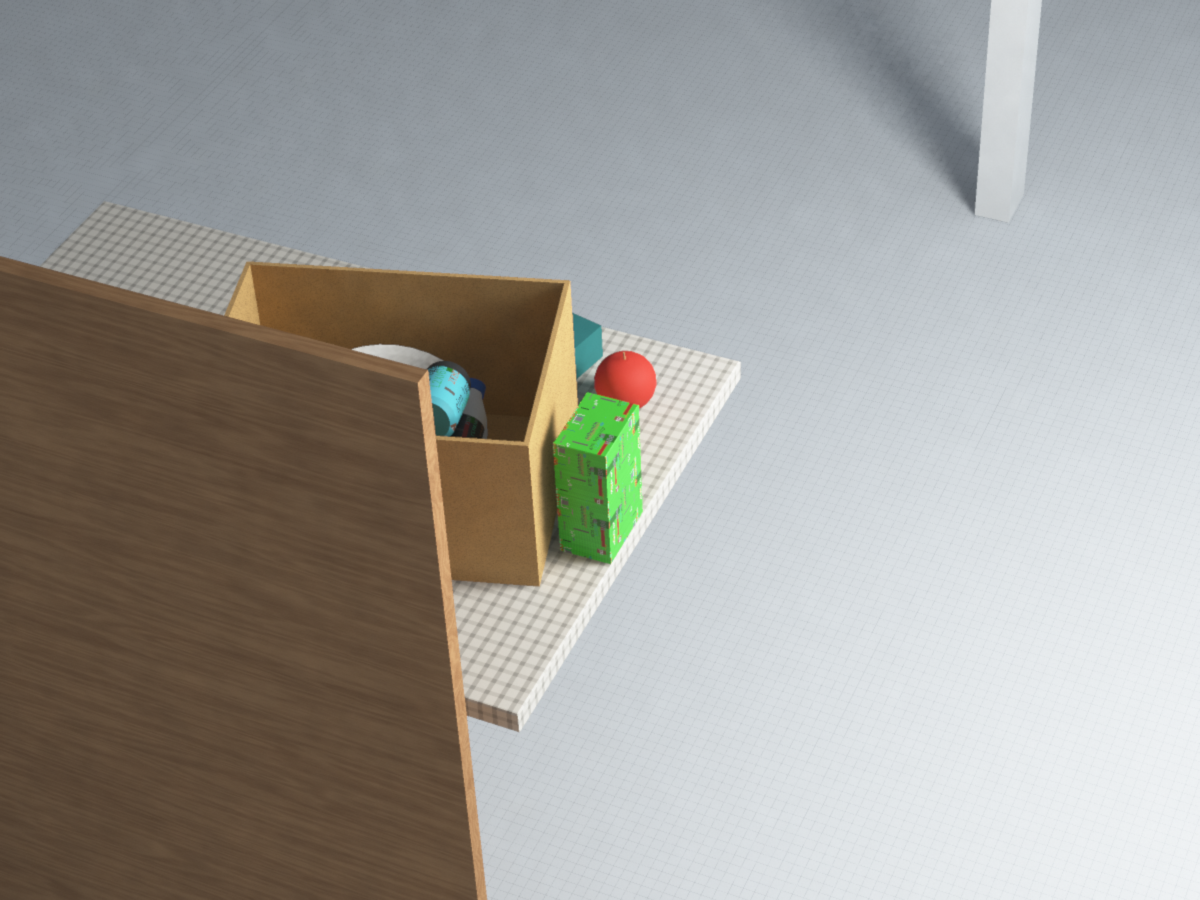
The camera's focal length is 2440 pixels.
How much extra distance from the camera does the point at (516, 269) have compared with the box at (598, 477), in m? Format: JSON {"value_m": 1.64}
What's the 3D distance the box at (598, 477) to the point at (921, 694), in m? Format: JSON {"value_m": 1.01}
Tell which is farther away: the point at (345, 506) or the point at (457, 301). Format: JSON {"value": "point at (457, 301)"}
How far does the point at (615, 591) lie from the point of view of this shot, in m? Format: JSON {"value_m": 3.80}
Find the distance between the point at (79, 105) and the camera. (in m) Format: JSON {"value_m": 4.88}
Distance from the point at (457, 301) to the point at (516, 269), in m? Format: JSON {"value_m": 1.47}
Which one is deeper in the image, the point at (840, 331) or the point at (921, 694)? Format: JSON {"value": "point at (840, 331)"}
